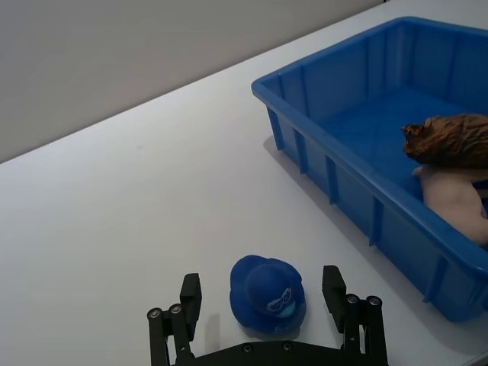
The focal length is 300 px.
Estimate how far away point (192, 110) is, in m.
0.398
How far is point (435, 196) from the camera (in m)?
0.192
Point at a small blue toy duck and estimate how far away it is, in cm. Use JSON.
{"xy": [268, 296], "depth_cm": 15.0}
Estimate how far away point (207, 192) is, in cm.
26.8
